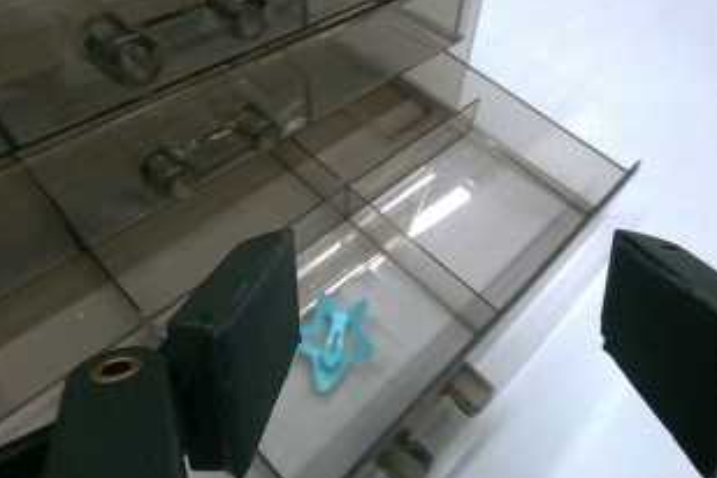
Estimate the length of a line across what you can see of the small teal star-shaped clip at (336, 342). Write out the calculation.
Physical size ≈ 2.4 cm
Edges: (336, 305), (336, 384)
Apparent size = 384 - 305 = 79 px
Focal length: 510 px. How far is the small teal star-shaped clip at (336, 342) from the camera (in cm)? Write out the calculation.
Depth = focal length × physical size / apparent size = 510 × 2.4 / 79 = 15.5 cm
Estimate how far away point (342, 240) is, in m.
0.176
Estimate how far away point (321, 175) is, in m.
0.176
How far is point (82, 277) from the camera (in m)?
0.155
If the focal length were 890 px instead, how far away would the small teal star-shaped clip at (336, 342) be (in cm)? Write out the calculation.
Depth = focal length × physical size / apparent size = 890 × 2.4 / 79 = 27.0 cm
